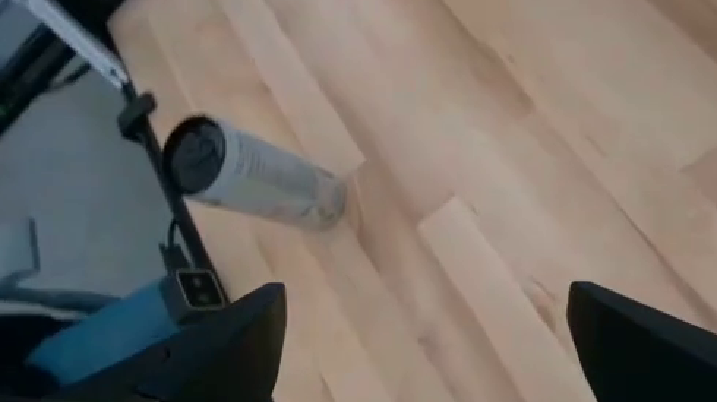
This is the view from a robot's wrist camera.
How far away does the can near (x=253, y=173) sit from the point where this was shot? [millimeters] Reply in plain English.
Looking through the camera, the can near (x=253, y=173) is about 326 millimeters away.
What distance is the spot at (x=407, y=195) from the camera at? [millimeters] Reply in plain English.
From where the picture was taken, the spot at (x=407, y=195) is about 409 millimeters away.
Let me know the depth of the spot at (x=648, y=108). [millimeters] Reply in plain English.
Along the camera's viewing axis, the spot at (x=648, y=108) is 334 millimeters out.
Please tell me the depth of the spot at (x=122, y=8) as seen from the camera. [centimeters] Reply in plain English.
From the viewpoint of this photo, the spot at (x=122, y=8) is 65.0 centimeters away.
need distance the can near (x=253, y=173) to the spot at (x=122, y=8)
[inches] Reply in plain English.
The Euclidean distance from the can near (x=253, y=173) to the spot at (x=122, y=8) measures 18.3 inches.
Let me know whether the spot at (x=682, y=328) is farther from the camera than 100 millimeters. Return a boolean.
False
